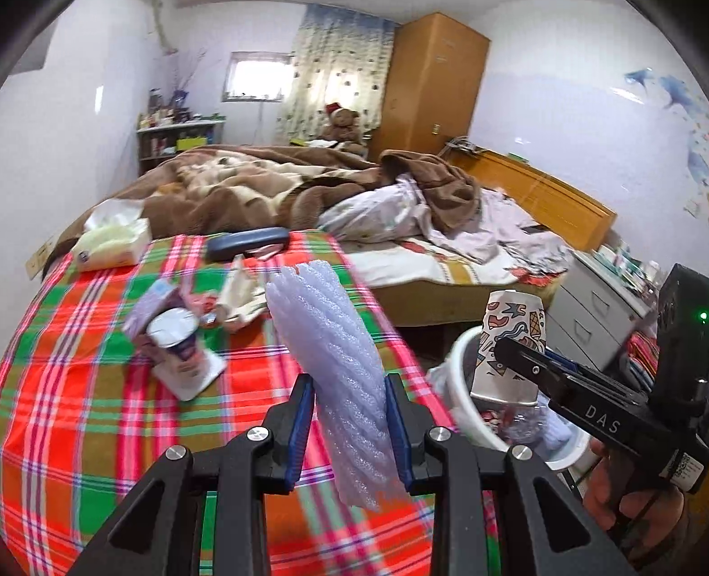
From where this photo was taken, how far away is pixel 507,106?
59.1 inches from the camera.
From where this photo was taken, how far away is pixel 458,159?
77.0 inches from the camera.
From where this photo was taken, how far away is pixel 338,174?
42.6 inches from the camera.
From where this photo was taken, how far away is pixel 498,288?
33.0 inches from the camera.
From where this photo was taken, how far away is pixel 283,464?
2.5 inches from the camera.
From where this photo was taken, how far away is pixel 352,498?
3.7 inches from the camera.
